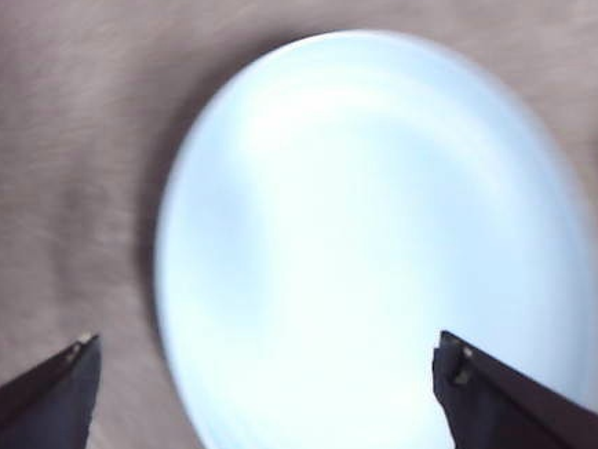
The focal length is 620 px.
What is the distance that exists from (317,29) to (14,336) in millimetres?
175

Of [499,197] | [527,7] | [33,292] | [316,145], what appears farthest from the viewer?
[527,7]

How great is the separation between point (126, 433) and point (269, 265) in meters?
0.078

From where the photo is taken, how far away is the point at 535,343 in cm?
29.0

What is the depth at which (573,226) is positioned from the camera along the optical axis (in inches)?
12.04

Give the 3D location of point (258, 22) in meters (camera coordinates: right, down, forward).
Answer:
(-0.017, -0.085, 0.262)

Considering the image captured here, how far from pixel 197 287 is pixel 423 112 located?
5.23 inches

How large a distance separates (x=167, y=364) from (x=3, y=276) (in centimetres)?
6.2

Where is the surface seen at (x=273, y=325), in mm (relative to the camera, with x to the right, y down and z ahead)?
(-10, 38, 233)

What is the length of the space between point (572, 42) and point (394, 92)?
142 mm

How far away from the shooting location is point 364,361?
0.816 feet

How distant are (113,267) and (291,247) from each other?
6.8 centimetres

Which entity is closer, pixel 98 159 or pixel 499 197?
pixel 98 159

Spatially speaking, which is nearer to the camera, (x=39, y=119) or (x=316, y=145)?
(x=39, y=119)

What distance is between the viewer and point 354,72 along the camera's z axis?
260 millimetres

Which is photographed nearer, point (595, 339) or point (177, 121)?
point (177, 121)

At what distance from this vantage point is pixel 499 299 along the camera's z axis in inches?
11.28

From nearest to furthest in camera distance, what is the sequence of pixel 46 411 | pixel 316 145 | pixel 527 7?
1. pixel 46 411
2. pixel 316 145
3. pixel 527 7

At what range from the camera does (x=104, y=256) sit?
214mm

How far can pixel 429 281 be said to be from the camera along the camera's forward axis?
0.889 feet

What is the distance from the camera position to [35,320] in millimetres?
200

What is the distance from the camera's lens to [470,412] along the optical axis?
4.54 inches

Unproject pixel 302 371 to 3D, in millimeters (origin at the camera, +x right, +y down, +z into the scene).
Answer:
(1, 55, 235)
